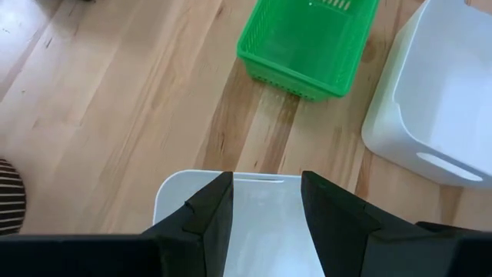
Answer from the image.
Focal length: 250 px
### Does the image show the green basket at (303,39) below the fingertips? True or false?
False

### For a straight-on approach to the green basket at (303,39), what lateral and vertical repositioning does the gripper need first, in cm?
5.8 cm to the right; 6.8 cm up

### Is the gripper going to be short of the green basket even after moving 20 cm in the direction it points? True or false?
True

